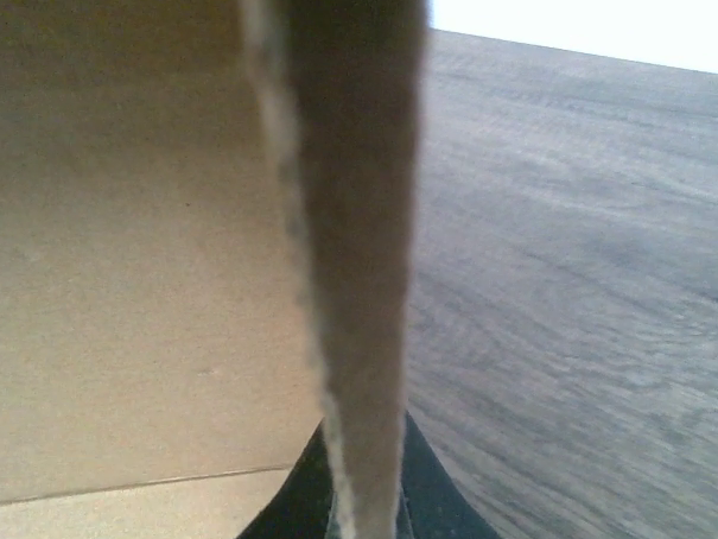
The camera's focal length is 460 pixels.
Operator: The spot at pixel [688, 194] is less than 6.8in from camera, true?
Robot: No
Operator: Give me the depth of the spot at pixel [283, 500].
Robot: Depth: 5.9cm.
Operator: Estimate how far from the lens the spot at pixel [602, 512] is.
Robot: Looks like 16.5cm.
